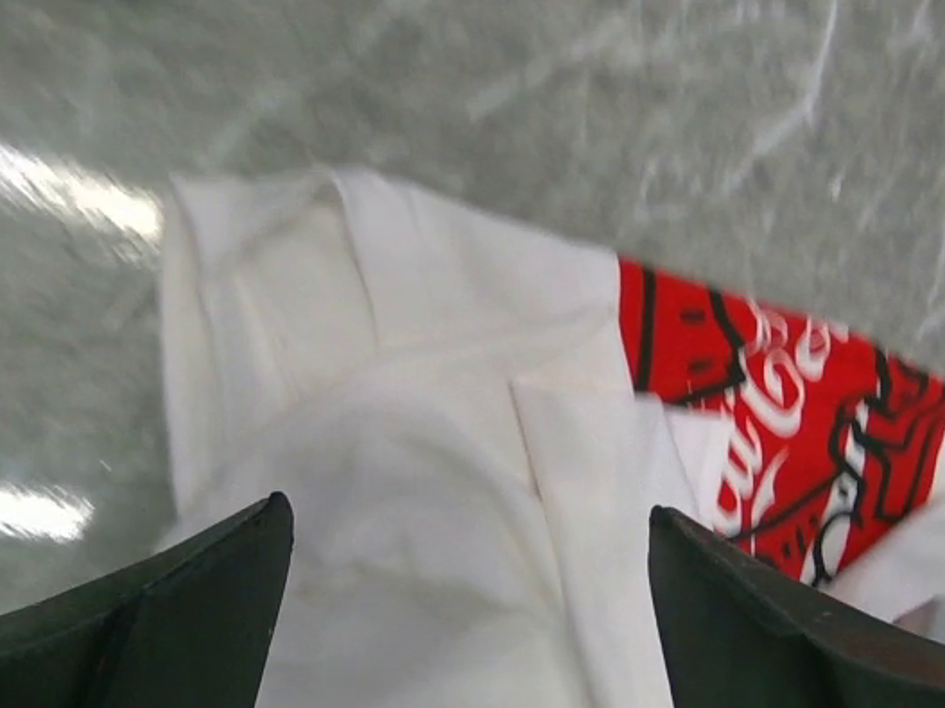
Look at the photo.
### From the tips of the fingers, how far forward along the approach axis is the cloth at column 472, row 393 (cm)? Number only.
11.1

### is it lined up with the cloth within 5 centimetres or not
Reply YES or NO.
NO

